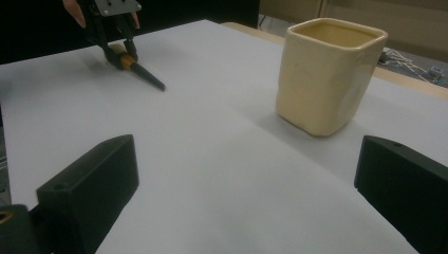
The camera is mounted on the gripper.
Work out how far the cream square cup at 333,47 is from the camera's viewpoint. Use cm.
It's about 20.4 centimeters away.
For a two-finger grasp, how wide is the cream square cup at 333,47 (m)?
I'd put it at 0.100 meters.
